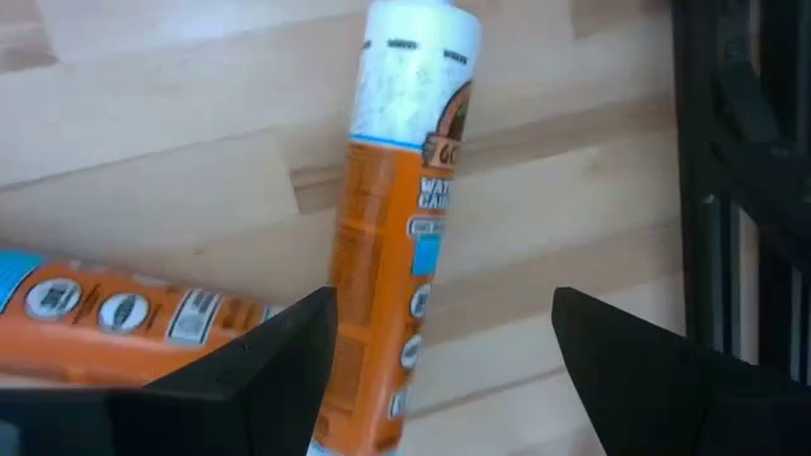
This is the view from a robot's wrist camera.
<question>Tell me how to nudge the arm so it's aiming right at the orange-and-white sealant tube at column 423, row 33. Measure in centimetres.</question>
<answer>left: 0.4, up: 7.0</answer>
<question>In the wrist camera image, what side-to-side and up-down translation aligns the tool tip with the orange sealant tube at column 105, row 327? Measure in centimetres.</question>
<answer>left: 12.3, down: 3.2</answer>
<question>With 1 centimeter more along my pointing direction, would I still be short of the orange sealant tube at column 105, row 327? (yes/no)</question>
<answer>yes</answer>
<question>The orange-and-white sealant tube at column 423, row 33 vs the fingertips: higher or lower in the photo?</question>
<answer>higher</answer>
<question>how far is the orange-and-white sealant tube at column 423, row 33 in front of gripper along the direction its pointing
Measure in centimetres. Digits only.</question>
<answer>6.9</answer>
